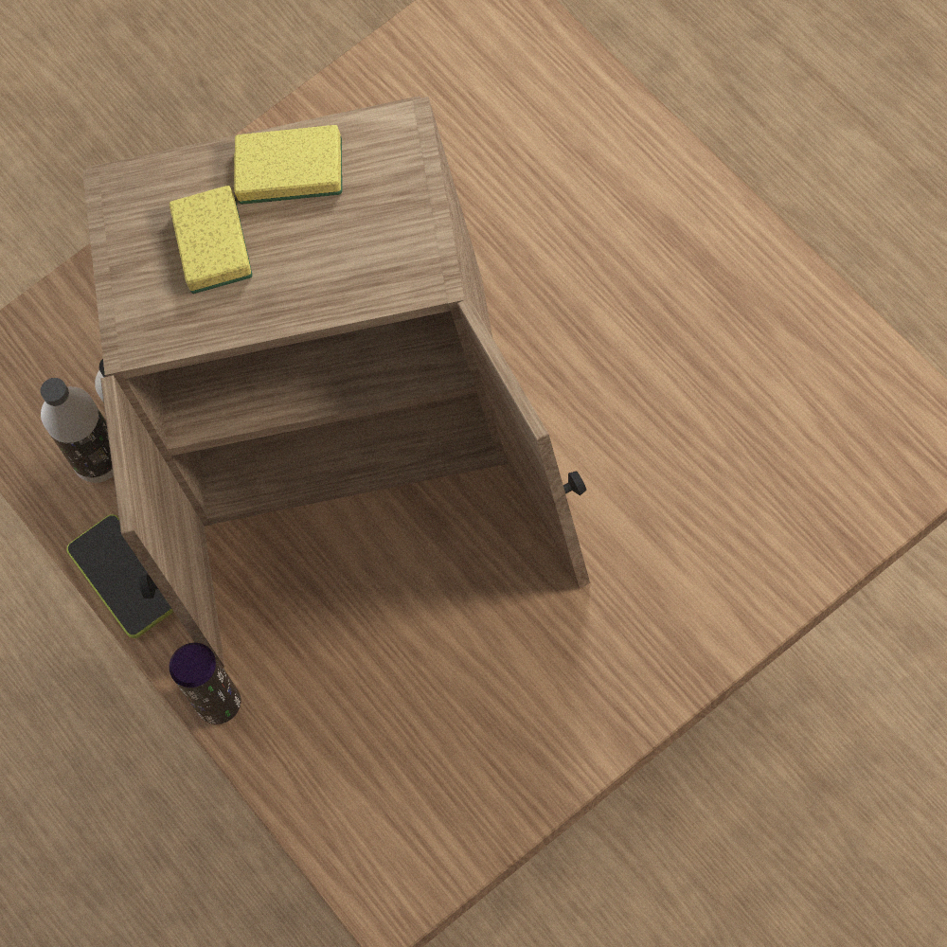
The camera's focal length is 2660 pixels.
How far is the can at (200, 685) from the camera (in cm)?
288.6
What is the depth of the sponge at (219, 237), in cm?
282.1
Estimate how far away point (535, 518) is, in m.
3.096
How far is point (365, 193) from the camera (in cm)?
282.8
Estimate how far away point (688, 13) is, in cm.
445.7
